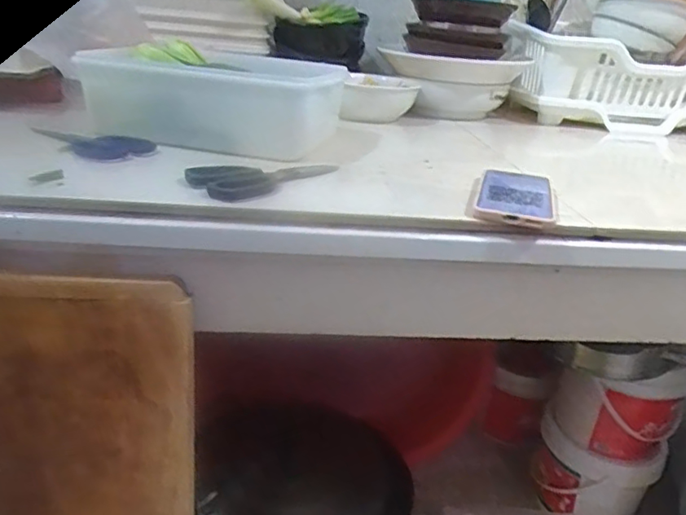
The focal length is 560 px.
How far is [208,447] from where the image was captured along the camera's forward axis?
1.06 metres

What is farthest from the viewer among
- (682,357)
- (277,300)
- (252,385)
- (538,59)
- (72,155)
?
(252,385)

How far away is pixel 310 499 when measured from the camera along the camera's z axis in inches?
39.47

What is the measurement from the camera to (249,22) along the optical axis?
101.6 cm

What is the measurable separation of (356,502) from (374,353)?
37.3 cm

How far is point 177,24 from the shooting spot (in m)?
1.08

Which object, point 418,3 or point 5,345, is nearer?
point 5,345

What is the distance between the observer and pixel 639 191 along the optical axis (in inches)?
43.08

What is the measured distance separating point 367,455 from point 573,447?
406mm

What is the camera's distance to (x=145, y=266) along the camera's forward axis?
553 millimetres

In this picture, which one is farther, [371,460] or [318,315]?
[371,460]

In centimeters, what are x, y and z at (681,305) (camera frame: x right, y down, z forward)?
(37.4, 5.3, 62.2)

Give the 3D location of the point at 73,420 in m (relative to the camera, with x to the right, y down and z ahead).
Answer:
(-0.275, 0.167, 0.574)

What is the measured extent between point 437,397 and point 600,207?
54.8 cm

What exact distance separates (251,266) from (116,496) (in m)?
0.30

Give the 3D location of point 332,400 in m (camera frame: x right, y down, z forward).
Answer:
(-0.027, 0.349, 1.375)

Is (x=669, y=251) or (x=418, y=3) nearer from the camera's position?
(x=669, y=251)

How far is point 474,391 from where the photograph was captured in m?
1.27

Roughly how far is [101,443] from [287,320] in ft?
0.76

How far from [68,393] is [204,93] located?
0.36 m

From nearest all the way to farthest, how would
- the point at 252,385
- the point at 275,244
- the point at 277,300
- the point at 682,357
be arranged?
the point at 275,244 < the point at 277,300 < the point at 682,357 < the point at 252,385

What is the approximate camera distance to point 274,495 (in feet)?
3.32

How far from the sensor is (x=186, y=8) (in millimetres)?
1007
